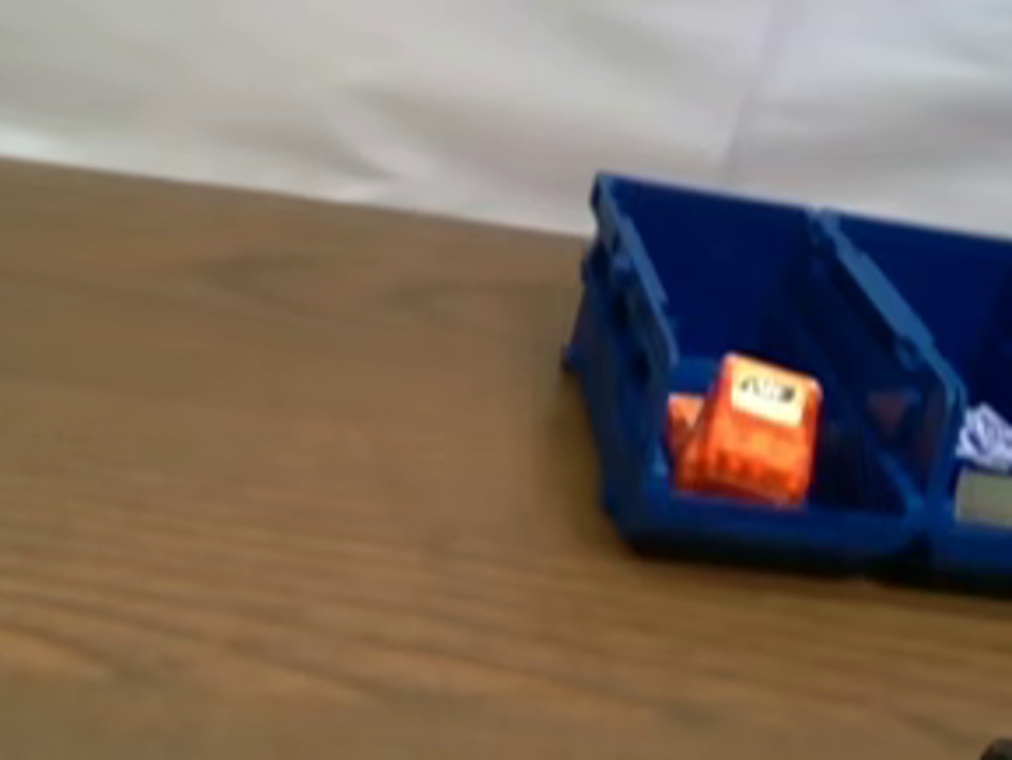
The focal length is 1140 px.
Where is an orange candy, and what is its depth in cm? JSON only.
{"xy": [747, 453], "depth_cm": 38.6}
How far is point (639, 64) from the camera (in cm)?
57.1
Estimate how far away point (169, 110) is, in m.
0.583
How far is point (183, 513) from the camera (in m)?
0.380
